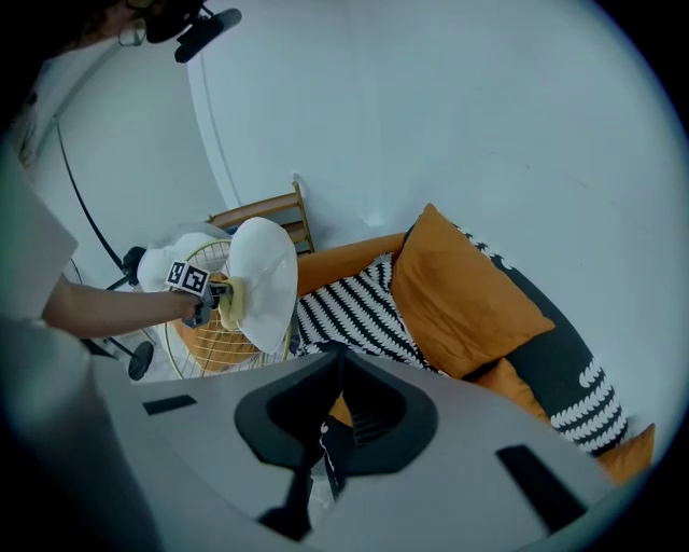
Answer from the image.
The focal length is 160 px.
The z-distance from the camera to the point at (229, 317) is 42.0 centimeters.
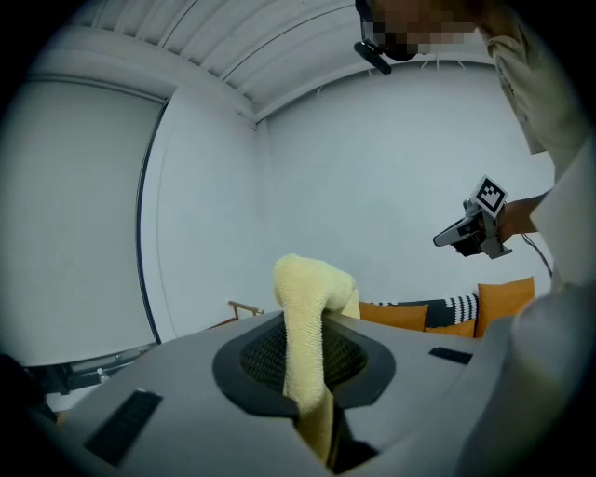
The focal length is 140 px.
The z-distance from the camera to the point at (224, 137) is 112.0 centimeters.
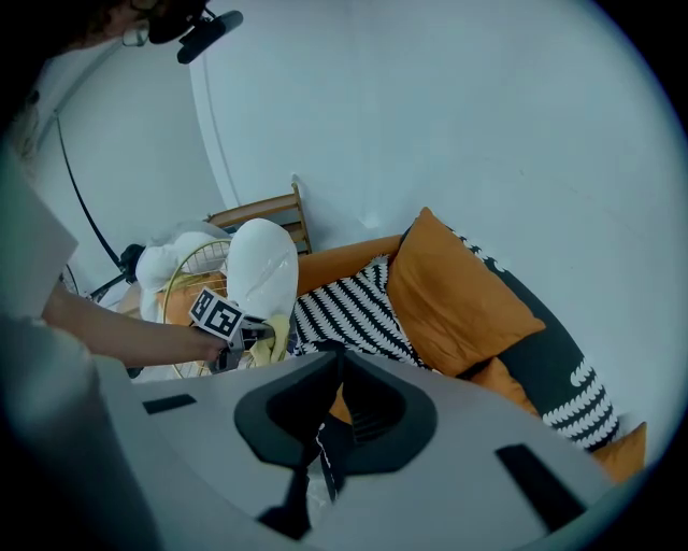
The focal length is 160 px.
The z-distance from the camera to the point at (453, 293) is 40.2 centimeters.
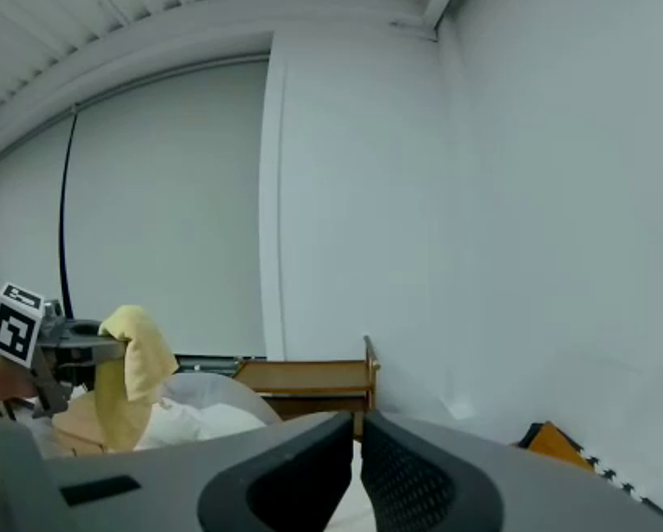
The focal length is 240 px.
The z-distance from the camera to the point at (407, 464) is 6.2 centimeters.
